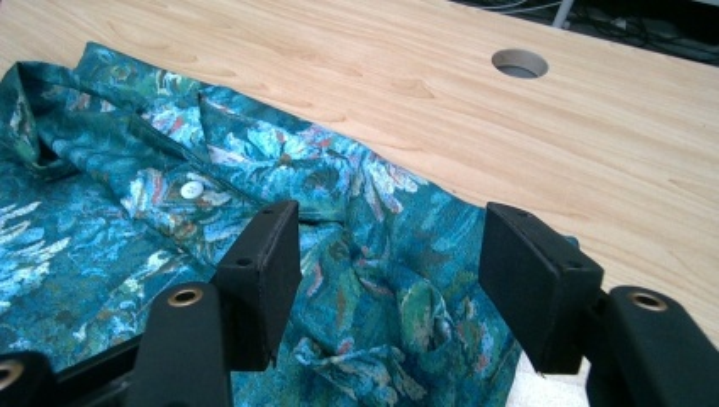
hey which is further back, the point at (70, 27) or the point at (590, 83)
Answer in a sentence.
The point at (70, 27) is further.
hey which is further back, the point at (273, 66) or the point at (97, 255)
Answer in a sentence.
The point at (273, 66) is further.
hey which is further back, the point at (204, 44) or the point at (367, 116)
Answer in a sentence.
The point at (204, 44) is further.
